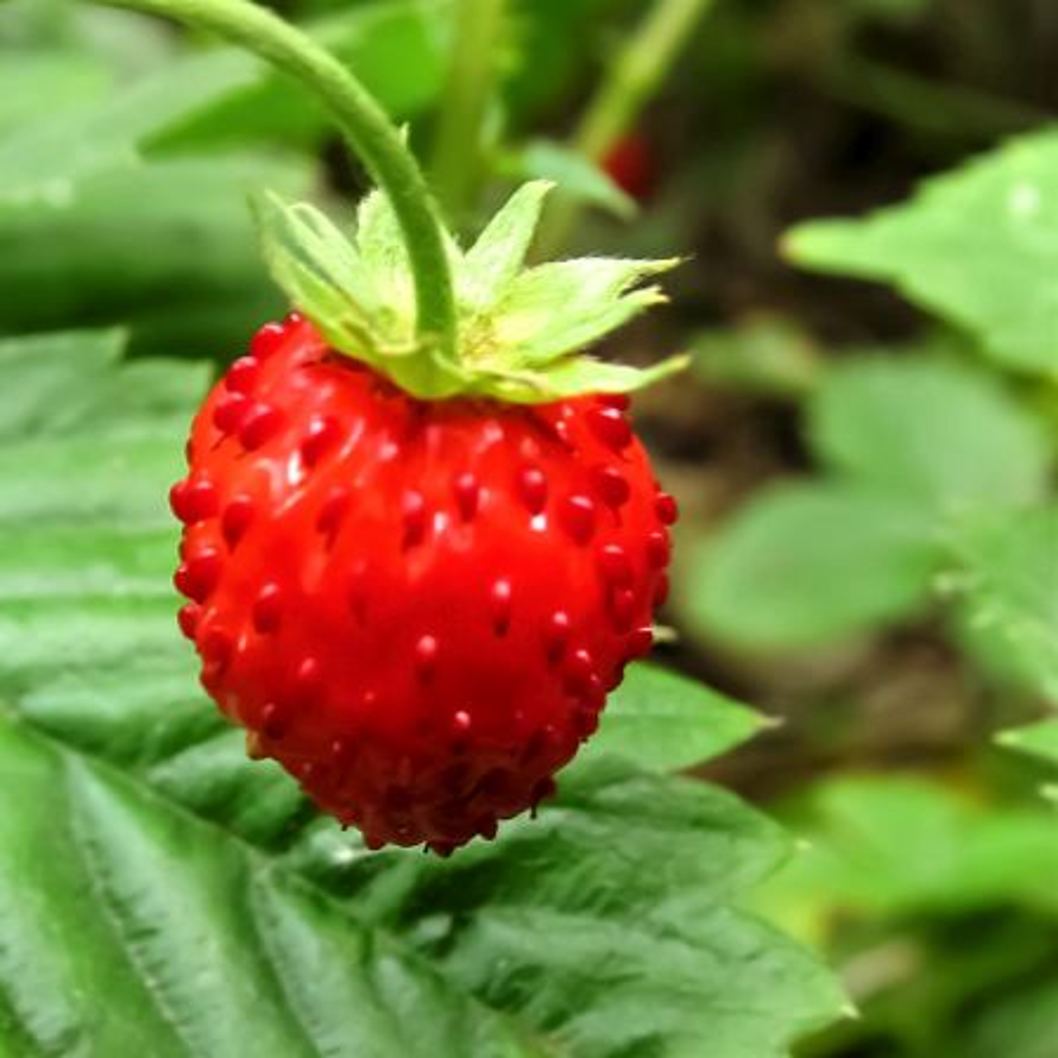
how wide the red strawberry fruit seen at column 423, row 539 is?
Around 13 mm across.
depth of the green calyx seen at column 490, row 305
The camera is 83 mm from the green calyx seen at column 490, row 305.
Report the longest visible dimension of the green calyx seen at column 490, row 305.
I'd put the green calyx seen at column 490, row 305 at 11 mm.
